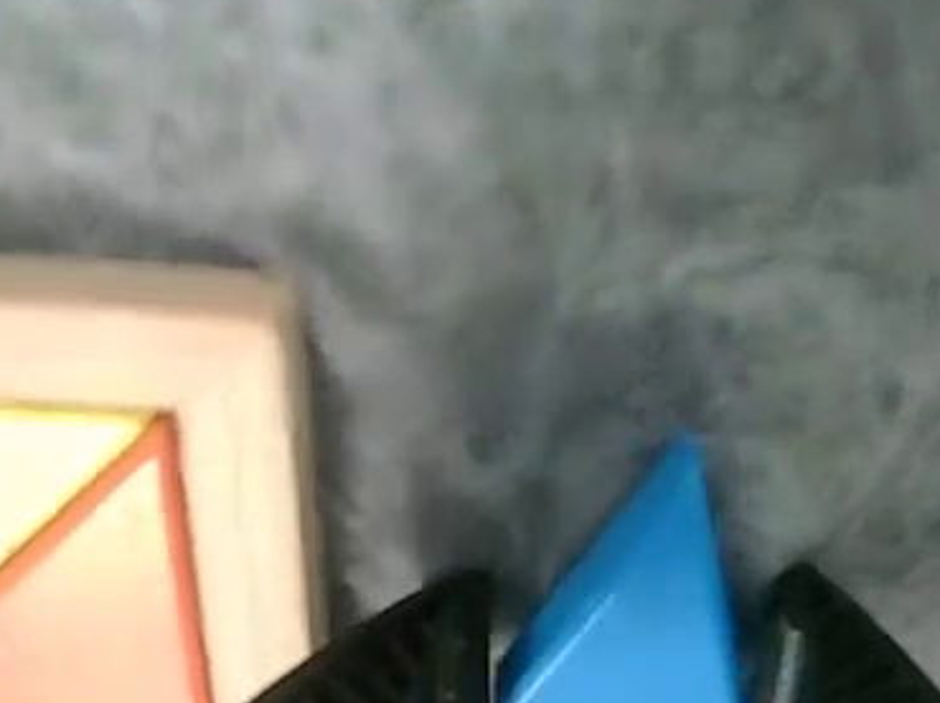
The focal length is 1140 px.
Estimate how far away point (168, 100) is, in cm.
8.3
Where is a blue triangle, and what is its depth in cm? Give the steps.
Position in the image: (633, 645)
Opposite edges: (501, 670), (735, 624)
Size in the image = √((735 − 501)² + (670 − 624)²) = 238 px
True size ≈ 2.4 cm
Distance from the camera = focal length × true size / size in the image = 1140 × 2.4 / 238 = 11.5 cm
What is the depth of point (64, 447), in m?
0.10
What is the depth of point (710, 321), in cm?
9.3
